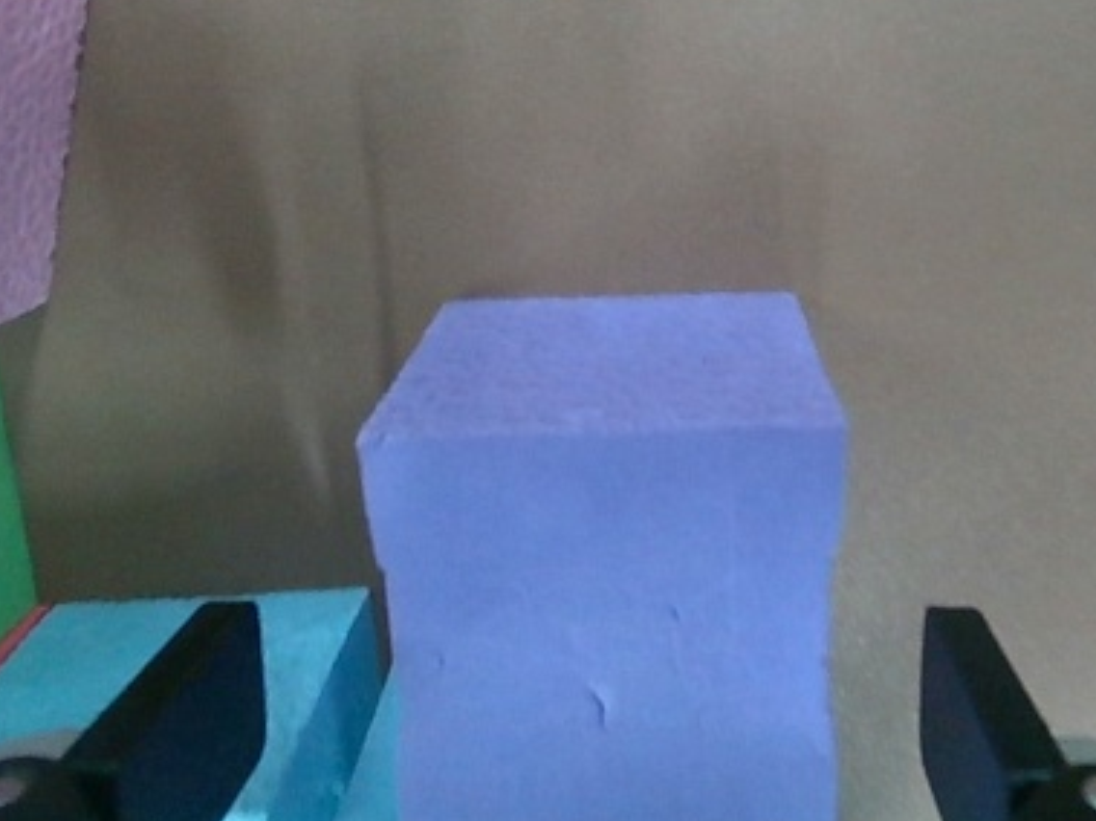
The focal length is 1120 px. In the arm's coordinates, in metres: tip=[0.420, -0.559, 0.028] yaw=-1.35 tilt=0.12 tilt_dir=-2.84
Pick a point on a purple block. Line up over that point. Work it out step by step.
Purple block: pixel (602, 565)
Where the gripper would land: (592, 670)
Offset right in the picture ≈ 0.003 m
Offset up in the picture ≈ 0.029 m
Picture right, in the arm's axes = (cos(yaw), sin(yaw)) = (cos(-1.35), sin(-1.35)) = (0.219, -0.976)
Picture up, in the arm's axes = (-sin(yaw), cos(yaw)) = (0.976, 0.219)
Move = offset right · picture right + offset up · picture up = 0.003 · (0.219, -0.976) + 0.029 · (0.976, 0.219) = (0.029, 0.003) m
New position = tip + move = (0.420, -0.559) + (0.029, 0.003) = (0.449, -0.556) m
Length of the move = √(0.029² + 0.003²) = 0.029 m
Lined up before moving (within 0.02 m)? 0.029 ≥ 0.02, so no
